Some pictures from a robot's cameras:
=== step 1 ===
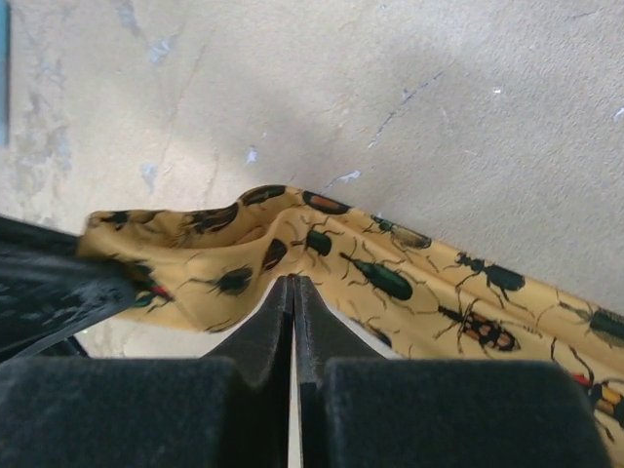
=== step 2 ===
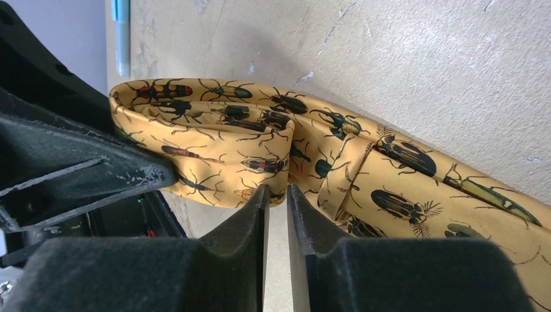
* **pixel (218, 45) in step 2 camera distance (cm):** 22
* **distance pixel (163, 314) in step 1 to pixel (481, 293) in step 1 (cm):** 10
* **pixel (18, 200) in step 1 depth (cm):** 37
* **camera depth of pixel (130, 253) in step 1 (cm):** 12
